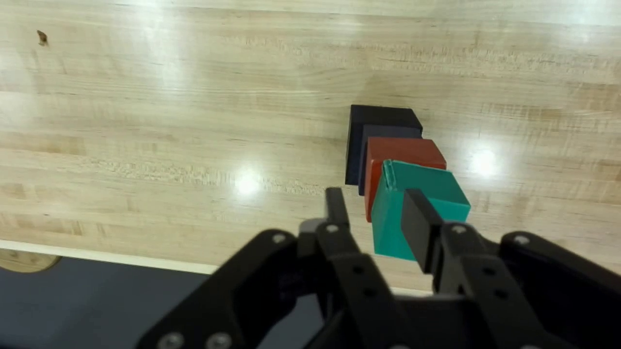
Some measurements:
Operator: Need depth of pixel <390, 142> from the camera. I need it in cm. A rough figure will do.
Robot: approximately 27 centimetres
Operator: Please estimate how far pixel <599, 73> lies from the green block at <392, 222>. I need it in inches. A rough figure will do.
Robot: approximately 12 inches
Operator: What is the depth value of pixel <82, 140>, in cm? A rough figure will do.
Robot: approximately 46 centimetres
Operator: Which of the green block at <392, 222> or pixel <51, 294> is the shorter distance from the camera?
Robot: the green block at <392, 222>
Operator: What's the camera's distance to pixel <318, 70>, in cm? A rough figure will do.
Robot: approximately 38 centimetres
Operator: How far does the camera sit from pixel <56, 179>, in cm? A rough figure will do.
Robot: approximately 49 centimetres
